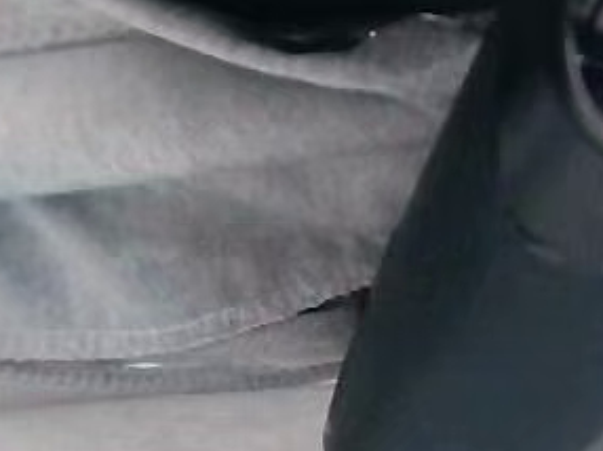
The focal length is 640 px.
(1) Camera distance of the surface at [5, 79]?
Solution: 4 in
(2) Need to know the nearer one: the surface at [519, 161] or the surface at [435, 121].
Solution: The surface at [519, 161]
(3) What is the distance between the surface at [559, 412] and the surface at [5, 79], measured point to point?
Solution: 4 in
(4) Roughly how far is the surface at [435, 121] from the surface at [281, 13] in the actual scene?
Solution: 1 in
